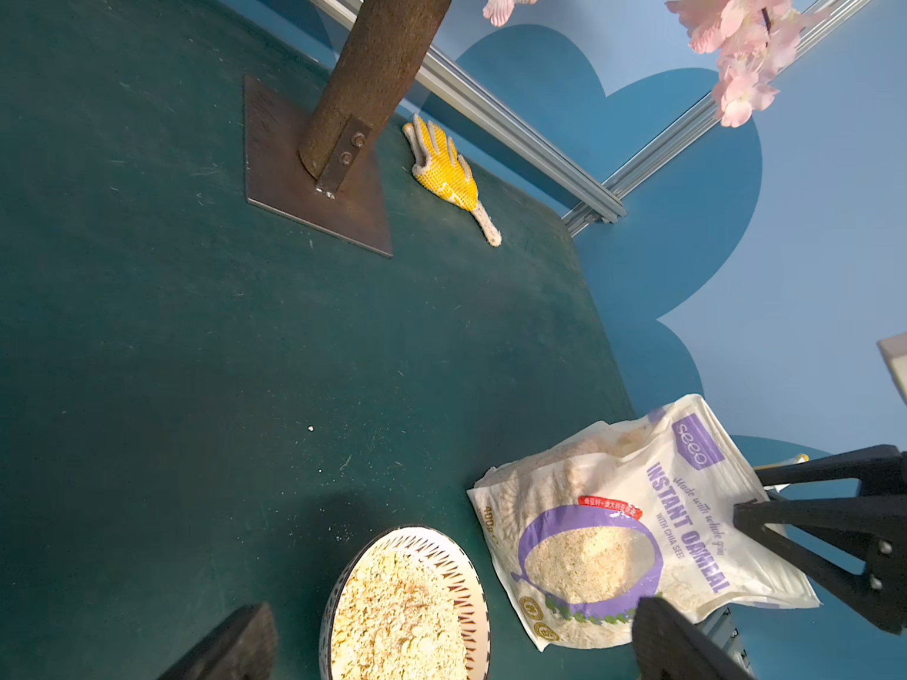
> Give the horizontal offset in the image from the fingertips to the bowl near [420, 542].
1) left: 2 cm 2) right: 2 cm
1
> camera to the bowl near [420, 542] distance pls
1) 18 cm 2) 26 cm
2
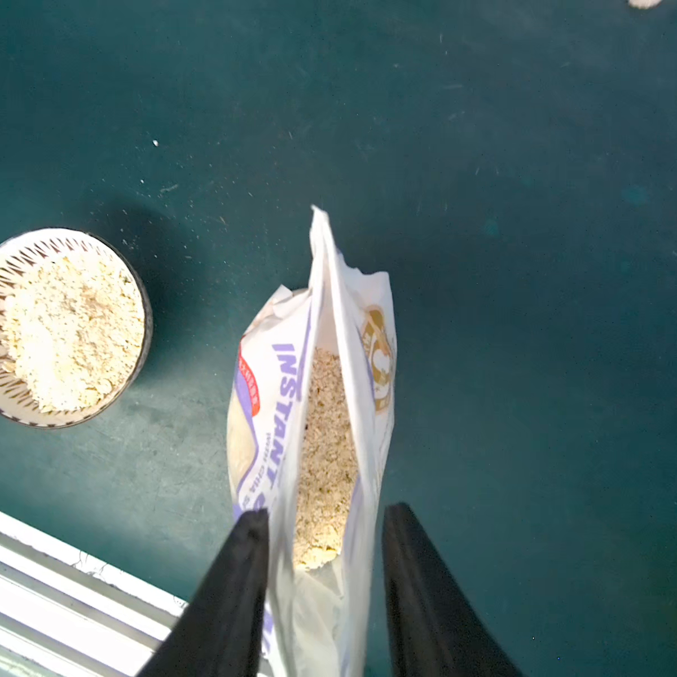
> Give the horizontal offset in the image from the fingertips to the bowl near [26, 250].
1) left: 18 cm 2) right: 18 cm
1
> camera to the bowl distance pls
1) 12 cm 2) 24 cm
2
